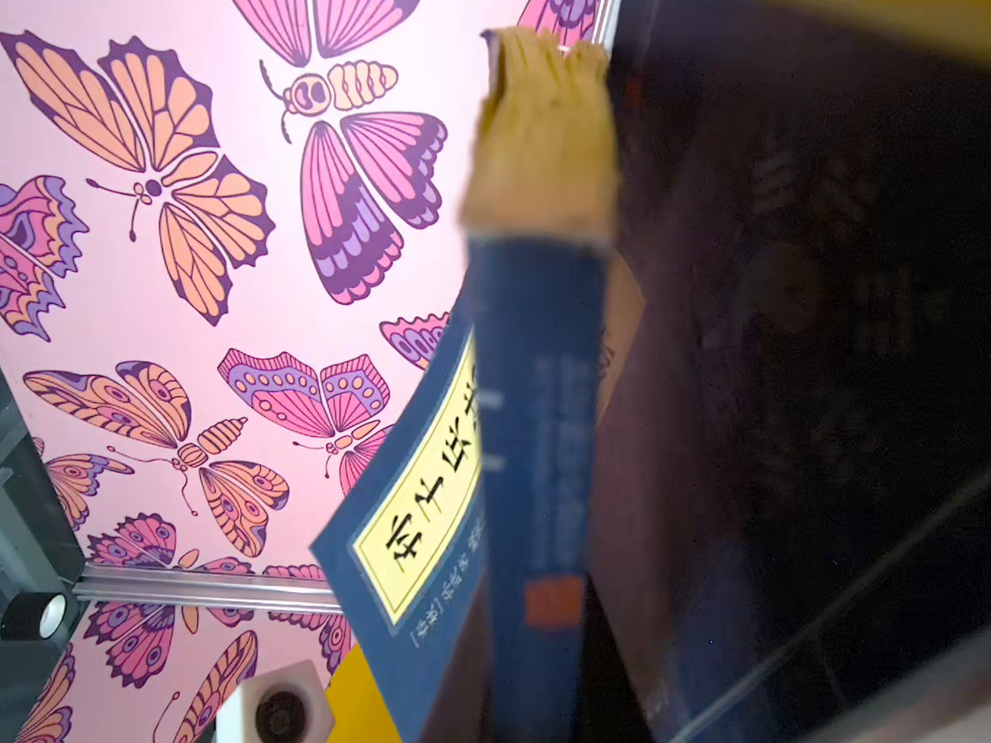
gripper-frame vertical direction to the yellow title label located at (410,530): down
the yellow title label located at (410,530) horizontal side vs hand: left
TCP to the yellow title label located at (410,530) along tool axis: 5.2 centimetres
